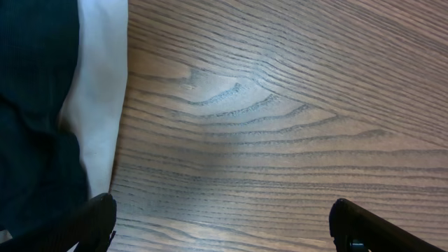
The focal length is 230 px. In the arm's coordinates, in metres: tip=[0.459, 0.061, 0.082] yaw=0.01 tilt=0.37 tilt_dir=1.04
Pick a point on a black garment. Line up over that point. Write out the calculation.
Black garment: pixel (35, 105)
Spot straight below the gripper: (202, 153)
Error right in the picture ~ -0.096 m
Error up in the picture ~ 0.040 m
Picture right, in the arm's axes = (cos(yaw), sin(yaw)) = (cos(0.01), sin(0.01)) = (1.000, 0.010)
Picture up, in the arm's axes = (-sin(yaw), cos(yaw)) = (-0.010, 1.000)
Move = error right * picture right + error up * picture up = -0.096 * (1.000, 0.010) + 0.040 * (-0.010, 1.000) = (-0.096, 0.039) m
Target = tip + move = (0.459, 0.061) + (-0.096, 0.039) = (0.363, 0.100) m
Length of the move = sqrt((-0.096)**2 + 0.039**2) = 0.104 m
Already lined up (within 0.02 m)? 0.104 >= 0.02, so no
